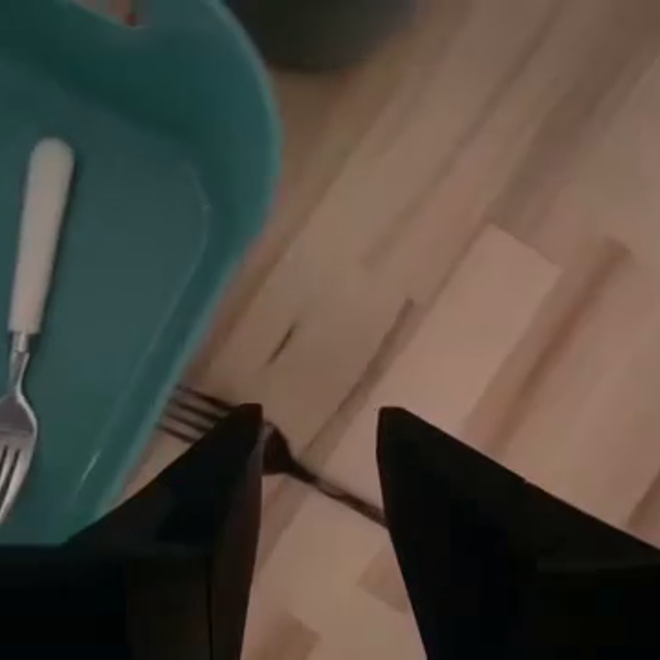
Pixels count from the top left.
Counting sideways only, which of the black fork near (x=193, y=413) or the white-handled fork near (x=10, y=428) sits farther from the left side of the frame?
The black fork.
Measuring horizontal pixel position from the image's left edge, is the white-handled fork near (x=10, y=428) farther from that edge than the black fork near (x=193, y=413)?
No.
